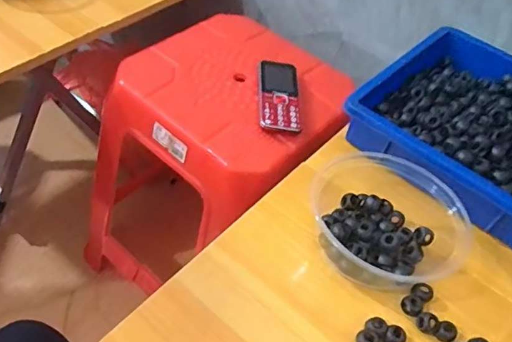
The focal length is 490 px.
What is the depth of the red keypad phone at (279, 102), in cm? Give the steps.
Edges: (278, 62), (280, 132)
Real size parallel to the image plane ≈ 9.1 cm
Size in the image = √((280 − 278)² + (132 − 62)²) = 70 px
Distance = focal length × real size ÷ size in the image = 490 × 9.1 ÷ 70 = 63.7 cm
